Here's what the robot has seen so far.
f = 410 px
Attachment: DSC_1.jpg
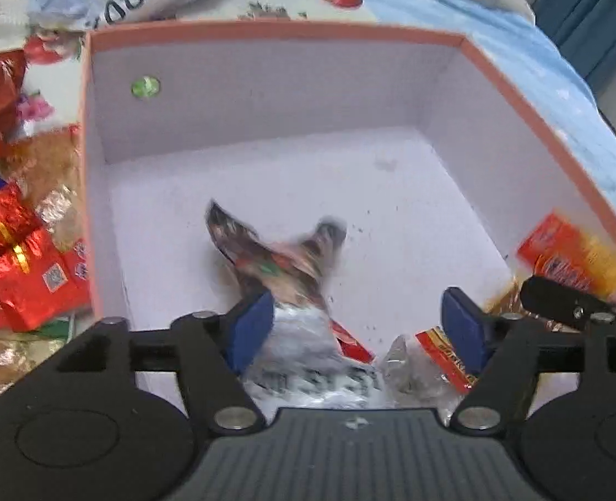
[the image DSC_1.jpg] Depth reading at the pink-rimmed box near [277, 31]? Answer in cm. 25.0 centimetres
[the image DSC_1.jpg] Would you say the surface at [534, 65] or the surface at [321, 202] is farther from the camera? The surface at [534, 65]
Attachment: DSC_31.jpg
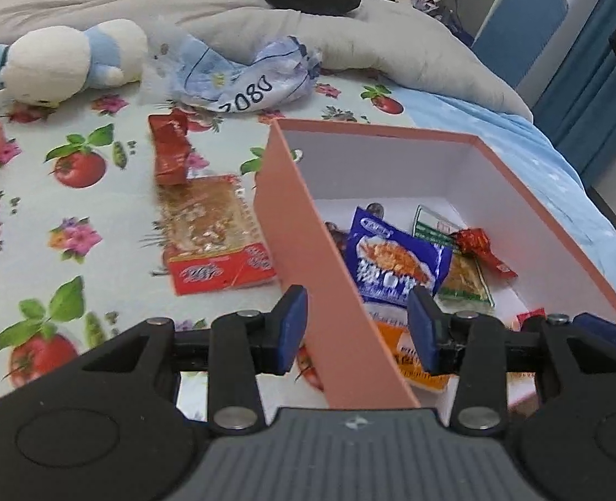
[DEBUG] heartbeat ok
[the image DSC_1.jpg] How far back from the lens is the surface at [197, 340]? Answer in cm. 9.0 centimetres
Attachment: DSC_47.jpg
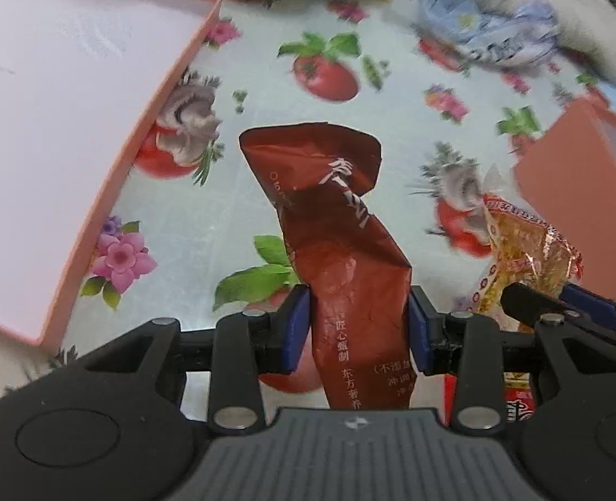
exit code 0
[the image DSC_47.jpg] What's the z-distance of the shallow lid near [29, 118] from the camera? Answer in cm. 25.3 centimetres
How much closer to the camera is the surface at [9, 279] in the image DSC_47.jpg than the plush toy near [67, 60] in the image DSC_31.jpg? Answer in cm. 22.9 centimetres
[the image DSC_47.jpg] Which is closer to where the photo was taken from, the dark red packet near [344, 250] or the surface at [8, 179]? The dark red packet near [344, 250]
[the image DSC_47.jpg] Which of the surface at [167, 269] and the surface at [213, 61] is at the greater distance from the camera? The surface at [213, 61]
